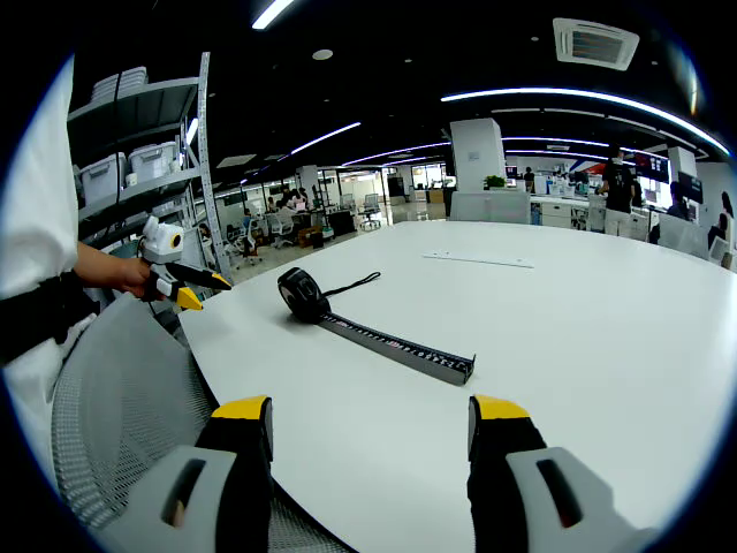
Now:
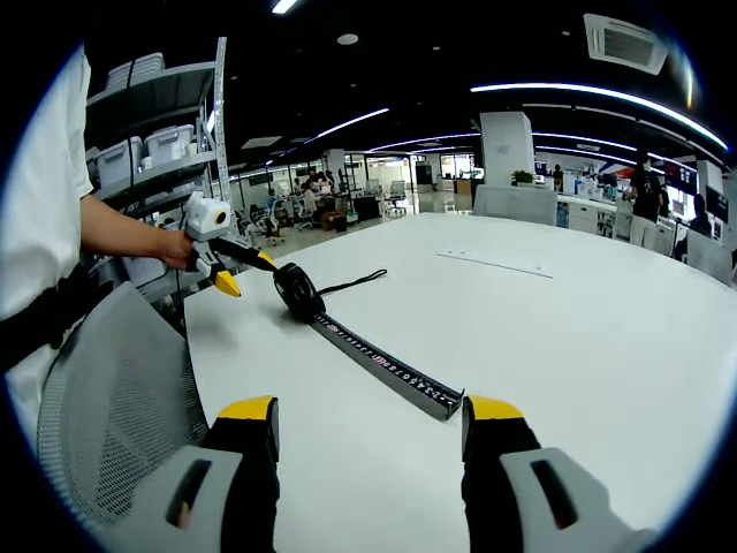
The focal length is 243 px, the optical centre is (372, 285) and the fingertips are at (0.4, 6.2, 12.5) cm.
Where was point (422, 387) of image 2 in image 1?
[437, 360]
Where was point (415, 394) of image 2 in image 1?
[431, 367]
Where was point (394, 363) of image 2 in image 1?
[407, 345]
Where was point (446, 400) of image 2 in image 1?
[461, 366]
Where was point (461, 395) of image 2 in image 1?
[472, 361]
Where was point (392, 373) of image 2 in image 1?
[407, 353]
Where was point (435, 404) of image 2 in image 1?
[451, 372]
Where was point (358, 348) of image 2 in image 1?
[371, 337]
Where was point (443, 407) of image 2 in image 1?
[459, 372]
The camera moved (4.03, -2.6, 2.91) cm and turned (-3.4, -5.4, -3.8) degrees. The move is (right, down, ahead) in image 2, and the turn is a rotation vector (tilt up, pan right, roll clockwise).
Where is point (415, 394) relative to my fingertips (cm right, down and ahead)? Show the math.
Match in image 1: (431, 367)
Lens distortion: too large to triangulate
Depth by eye ~ 21.1 cm
Right of the camera ~ 4.0 cm
Down from the camera ~ 10.3 cm
Offset = (right, down, depth) - fingertips = (4.0, 10.3, 21.1) - (0.4, 6.2, 12.5) = (3.6, 4.1, 8.6) cm
If I closed now, would that point be between the fingertips? no
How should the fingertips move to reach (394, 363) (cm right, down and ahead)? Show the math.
Match in image 1: (407, 345)
Lens distortion: small
Without the rotation = (407, 345) rotated by (3.4, 5.4, 3.8) degrees = (427, 334)
Disparity in x = 427 - 394 = 33 px
Pixels from centre = 427 - 372 = 55 px
Depth = (focal length * move right - pixels from centre * move ahead) / disparity = (243 * 4.03 - 55 * 2.91) / 33 = (979.29 - 160.05) / 33 = 819.24 / 33 = 24.8 cm
Right of the camera ~ 2.3 cm
Down from the camera ~ 8.2 cm
Offset = (right, down, depth) - fingertips = (2.3, 8.2, 24.8) - (0.4, 6.2, 12.5) = (1.9, 2.0, 12.3) cm
If I closed now, would that point be between the fingertips? no
